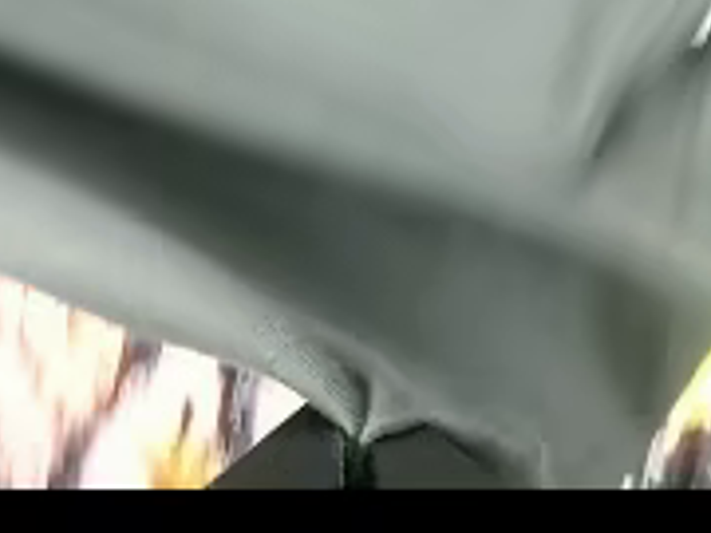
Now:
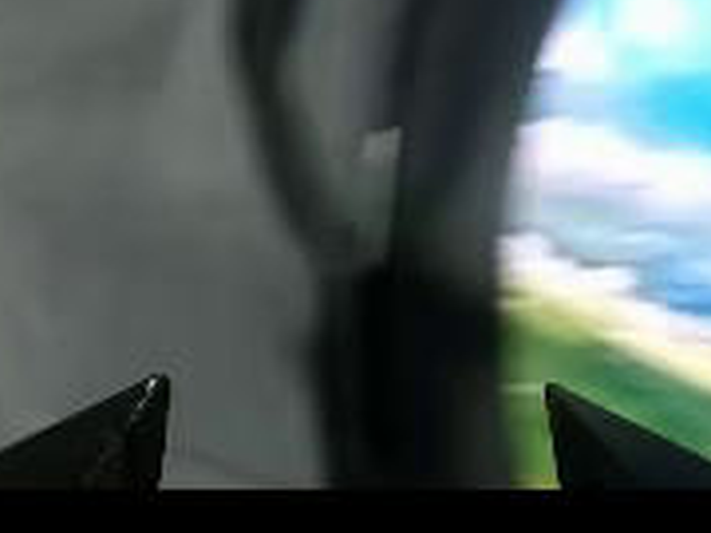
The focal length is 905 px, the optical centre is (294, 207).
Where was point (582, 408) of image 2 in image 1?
on the gripper
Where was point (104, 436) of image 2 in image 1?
on the gripper
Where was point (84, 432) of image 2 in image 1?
on the gripper
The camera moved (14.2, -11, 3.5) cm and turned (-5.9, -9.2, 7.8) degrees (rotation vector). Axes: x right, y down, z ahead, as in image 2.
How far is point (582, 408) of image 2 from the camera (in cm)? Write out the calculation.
Same point in image 1: it moves with the camera, so can't triangulate
Depth by eye ~ 14.7 cm
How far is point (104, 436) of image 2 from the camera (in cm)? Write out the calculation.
Same point in image 1: it moves with the camera, so can't triangulate
Depth by eye ~ 13.4 cm
